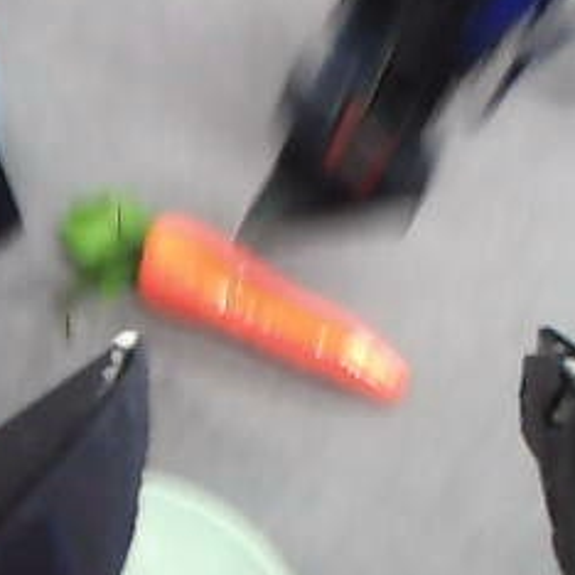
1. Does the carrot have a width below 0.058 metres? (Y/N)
Y
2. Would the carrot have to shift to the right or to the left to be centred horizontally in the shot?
right
